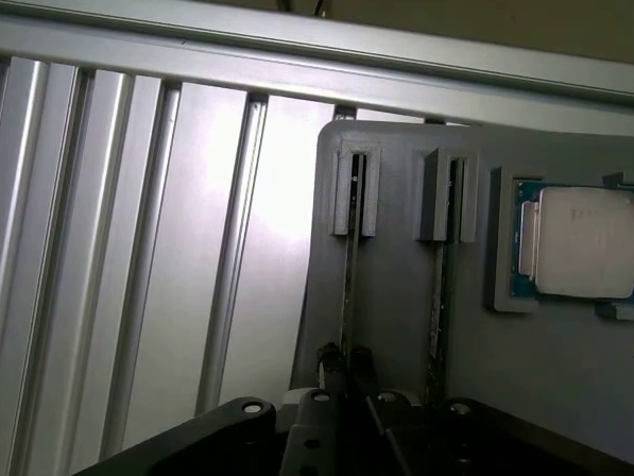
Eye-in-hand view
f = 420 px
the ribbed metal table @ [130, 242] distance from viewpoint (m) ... 0.184
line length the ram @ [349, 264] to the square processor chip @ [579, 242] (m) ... 0.088
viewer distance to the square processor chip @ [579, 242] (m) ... 0.161
